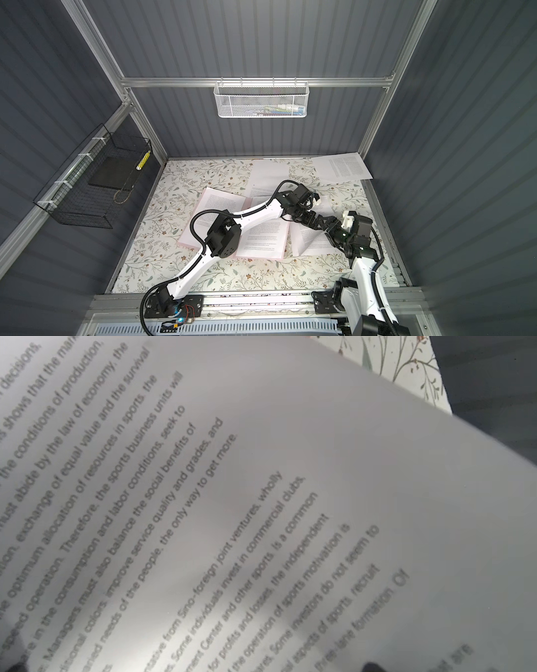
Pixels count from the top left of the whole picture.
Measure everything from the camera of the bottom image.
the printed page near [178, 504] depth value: 115 millimetres
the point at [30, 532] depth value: 84 millimetres
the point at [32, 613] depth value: 86 millimetres
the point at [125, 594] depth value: 106 millimetres
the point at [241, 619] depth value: 122 millimetres
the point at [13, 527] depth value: 80 millimetres
